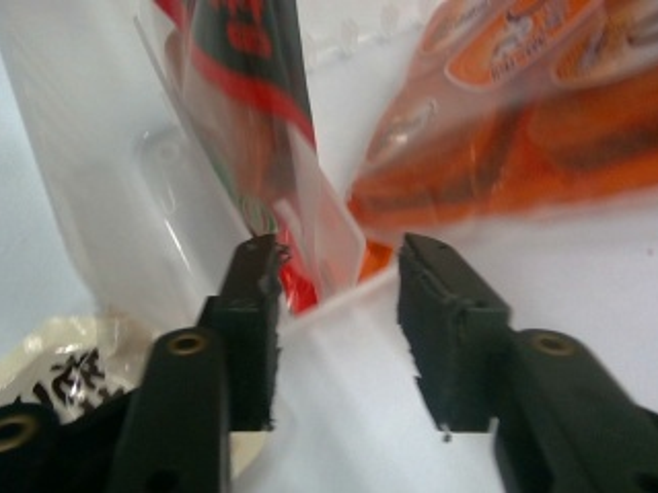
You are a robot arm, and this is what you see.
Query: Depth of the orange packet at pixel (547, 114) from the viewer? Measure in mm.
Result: I'd estimate 123 millimeters.
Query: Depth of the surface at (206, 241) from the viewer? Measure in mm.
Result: Roughly 196 millimeters from the viewpoint.
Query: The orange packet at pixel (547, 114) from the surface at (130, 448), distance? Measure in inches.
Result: Approximately 4.9 inches.
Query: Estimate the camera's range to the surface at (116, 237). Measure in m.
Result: Estimated at 0.195 meters.
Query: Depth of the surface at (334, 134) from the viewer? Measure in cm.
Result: It's about 22.3 centimeters away.
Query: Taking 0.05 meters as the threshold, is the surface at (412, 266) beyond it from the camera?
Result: Yes.
